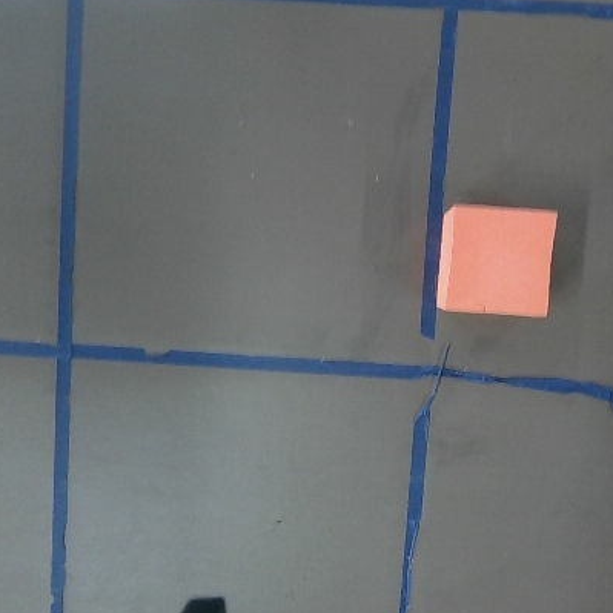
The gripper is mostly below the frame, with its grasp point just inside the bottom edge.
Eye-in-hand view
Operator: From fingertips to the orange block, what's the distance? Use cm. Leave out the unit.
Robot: 28
